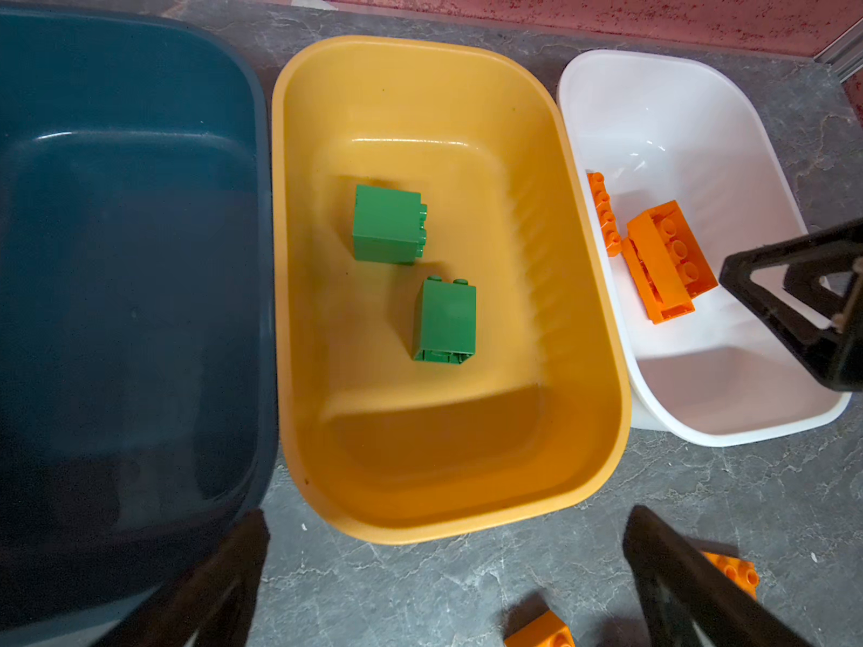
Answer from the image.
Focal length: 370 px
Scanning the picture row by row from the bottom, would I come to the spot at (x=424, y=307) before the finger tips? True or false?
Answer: False.
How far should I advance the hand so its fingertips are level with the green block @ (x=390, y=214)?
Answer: 15.7 centimetres or so.
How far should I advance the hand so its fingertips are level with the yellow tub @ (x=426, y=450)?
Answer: 9.8 centimetres or so.
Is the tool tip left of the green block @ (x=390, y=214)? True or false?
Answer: false
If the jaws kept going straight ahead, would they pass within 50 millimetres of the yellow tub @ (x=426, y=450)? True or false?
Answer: false
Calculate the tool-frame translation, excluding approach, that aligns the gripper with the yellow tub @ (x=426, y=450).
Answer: Move the gripper 1.0 centimetres to the left and 7.2 centimetres down.
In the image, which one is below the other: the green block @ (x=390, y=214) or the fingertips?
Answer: The fingertips appear below the green block @ (x=390, y=214) in the image.
